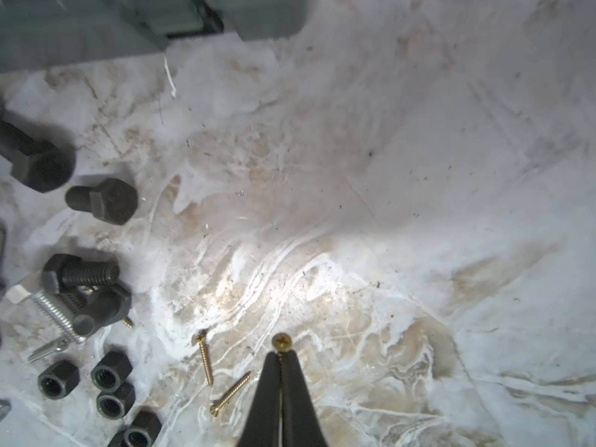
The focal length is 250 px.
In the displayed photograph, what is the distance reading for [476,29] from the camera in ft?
0.399

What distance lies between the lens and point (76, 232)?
0.149 metres

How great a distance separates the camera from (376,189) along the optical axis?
13.9 cm

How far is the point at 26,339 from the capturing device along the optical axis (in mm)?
168

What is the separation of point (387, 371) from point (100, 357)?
0.651 feet

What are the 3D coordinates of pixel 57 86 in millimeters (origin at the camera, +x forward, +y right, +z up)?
(129, -133, 71)

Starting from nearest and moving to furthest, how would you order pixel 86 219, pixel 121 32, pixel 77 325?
pixel 121 32 < pixel 77 325 < pixel 86 219

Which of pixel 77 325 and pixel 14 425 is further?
pixel 14 425

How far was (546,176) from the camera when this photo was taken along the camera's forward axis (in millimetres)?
136

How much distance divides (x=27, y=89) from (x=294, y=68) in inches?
5.89

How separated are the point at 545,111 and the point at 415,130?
60 millimetres

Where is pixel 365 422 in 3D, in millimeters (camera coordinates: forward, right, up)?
(176, 45, -128)

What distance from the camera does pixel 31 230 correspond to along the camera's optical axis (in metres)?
0.150

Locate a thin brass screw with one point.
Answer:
(283, 342)

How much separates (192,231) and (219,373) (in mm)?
95

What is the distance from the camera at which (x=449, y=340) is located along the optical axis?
159 millimetres

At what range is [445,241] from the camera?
0.476 feet
